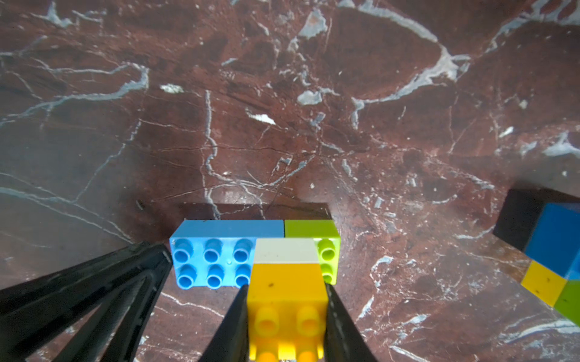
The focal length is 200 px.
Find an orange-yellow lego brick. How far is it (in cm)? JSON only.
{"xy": [287, 292], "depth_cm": 8.2}
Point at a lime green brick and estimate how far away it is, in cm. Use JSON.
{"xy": [321, 230], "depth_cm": 12.0}
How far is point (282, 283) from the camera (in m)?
0.085
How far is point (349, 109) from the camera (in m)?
0.113
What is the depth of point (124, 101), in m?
0.109
